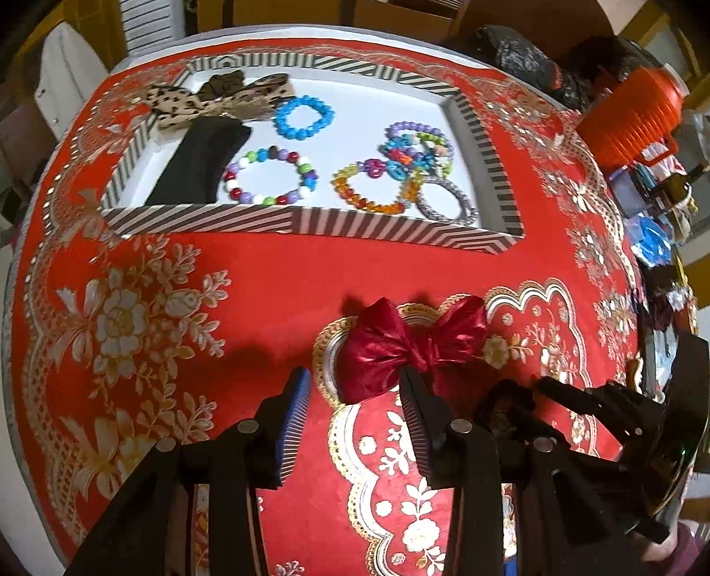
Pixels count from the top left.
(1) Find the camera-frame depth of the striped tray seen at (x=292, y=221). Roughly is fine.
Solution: Approx. 173 mm.
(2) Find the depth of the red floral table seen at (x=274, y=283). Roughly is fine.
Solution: Approx. 179 mm.
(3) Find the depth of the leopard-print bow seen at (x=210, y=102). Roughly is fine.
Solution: Approx. 196 mm.
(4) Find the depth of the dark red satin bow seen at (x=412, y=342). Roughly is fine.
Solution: Approx. 164 mm.
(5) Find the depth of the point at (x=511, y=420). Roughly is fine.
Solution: Approx. 177 mm.
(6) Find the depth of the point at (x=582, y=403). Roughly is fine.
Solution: Approx. 153 mm.
